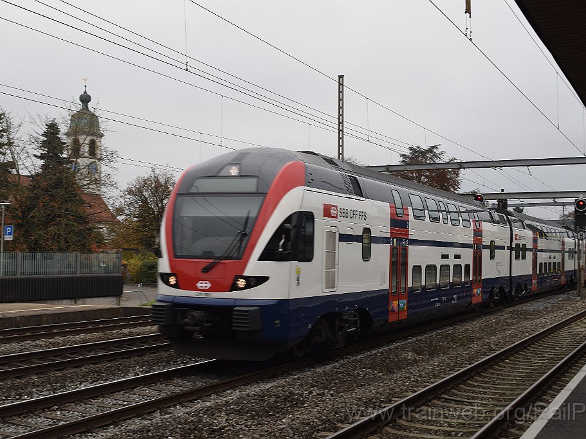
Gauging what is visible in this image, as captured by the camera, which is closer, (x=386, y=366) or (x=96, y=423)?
(x=96, y=423)

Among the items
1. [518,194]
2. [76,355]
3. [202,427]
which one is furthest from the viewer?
[518,194]

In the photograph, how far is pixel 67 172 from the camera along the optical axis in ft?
117

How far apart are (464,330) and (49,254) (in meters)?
19.6

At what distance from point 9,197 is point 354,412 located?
3064cm

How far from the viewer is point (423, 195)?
16.8 meters

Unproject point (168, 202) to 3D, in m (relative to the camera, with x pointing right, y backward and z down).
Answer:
(-2.15, -11.61, -0.29)

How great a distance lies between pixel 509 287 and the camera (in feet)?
81.8

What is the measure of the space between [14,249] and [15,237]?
0.63 meters

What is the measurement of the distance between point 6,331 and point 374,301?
882cm

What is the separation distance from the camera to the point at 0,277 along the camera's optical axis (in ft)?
90.7

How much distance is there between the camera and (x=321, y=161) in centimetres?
1274

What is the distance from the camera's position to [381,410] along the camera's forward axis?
8018 millimetres

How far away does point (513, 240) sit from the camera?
25.1 m

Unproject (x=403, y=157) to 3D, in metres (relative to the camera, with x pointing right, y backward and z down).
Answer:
(9.53, -57.44, -5.32)

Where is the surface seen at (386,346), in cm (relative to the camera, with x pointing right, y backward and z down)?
(199, -1420, 270)

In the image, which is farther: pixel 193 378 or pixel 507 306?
pixel 507 306

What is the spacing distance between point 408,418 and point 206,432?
246cm

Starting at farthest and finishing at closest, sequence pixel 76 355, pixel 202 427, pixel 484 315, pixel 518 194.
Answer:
1. pixel 518 194
2. pixel 484 315
3. pixel 76 355
4. pixel 202 427

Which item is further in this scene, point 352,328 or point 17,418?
point 352,328

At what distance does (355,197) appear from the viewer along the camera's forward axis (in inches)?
507

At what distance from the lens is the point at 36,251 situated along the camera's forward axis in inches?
1382

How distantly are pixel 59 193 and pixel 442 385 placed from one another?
29331 millimetres
